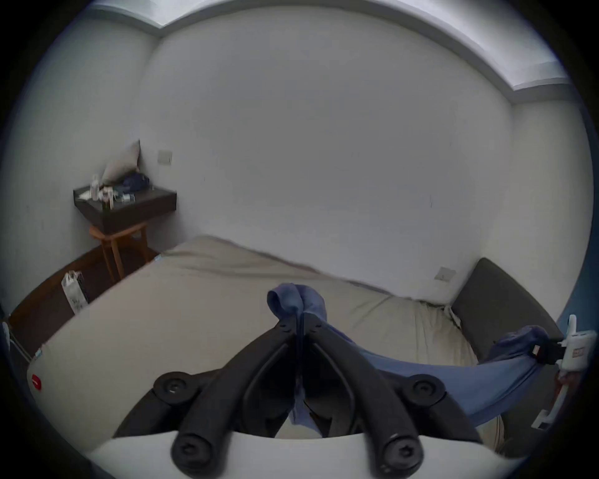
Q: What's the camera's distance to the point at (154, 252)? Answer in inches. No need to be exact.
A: 53
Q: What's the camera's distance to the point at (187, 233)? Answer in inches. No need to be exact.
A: 46
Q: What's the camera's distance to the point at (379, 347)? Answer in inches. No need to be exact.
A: 25
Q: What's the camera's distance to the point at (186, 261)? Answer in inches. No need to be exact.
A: 32
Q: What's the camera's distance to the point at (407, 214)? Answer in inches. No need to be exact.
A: 35
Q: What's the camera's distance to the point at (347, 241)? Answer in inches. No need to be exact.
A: 39
